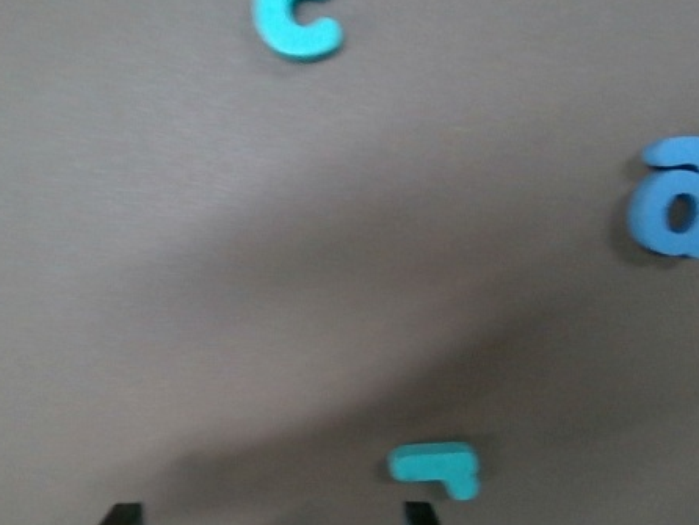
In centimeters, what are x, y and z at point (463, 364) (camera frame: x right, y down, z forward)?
(3.4, 3.1, 18.6)

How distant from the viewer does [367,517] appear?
0.191 meters

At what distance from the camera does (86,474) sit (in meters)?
0.184

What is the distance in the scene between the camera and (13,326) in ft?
0.580

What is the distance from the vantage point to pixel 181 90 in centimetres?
17.2

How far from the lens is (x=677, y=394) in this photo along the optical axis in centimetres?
19.2

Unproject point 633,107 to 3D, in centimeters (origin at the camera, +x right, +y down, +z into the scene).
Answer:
(8.1, -4.4, 18.0)

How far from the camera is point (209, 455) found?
7.29 inches

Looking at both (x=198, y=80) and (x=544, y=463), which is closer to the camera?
(x=198, y=80)

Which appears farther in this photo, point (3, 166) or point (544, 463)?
point (544, 463)

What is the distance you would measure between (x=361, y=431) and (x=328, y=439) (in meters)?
0.011

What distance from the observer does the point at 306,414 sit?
18.5 cm

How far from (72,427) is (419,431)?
4.26 inches

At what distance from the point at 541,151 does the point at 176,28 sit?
0.357 ft

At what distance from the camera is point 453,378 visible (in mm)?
187

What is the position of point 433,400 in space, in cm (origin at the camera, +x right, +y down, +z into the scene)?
(2.6, 4.3, 18.7)

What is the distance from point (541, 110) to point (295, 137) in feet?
0.231

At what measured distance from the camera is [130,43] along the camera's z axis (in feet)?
0.555

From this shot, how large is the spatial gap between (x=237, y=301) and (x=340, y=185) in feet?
0.150

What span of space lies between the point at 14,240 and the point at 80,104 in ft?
0.147
